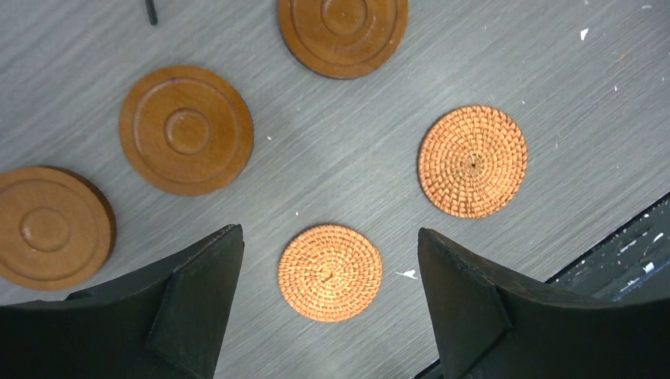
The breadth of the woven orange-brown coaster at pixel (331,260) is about 9.6 centimetres.
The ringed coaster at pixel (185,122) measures 11.1 centimetres across.
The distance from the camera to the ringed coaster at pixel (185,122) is 29.1 centimetres.
